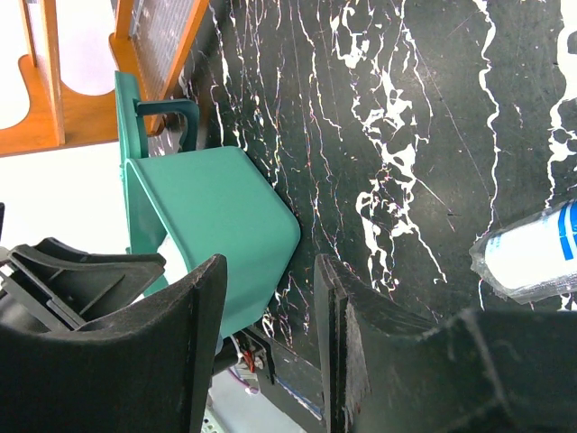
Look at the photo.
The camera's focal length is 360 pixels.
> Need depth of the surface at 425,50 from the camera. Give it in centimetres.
20.8cm
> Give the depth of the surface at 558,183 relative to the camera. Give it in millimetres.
173mm
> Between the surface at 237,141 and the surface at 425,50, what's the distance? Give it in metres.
0.249m
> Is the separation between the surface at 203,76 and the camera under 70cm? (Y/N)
Y
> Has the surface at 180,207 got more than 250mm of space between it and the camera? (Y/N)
Y
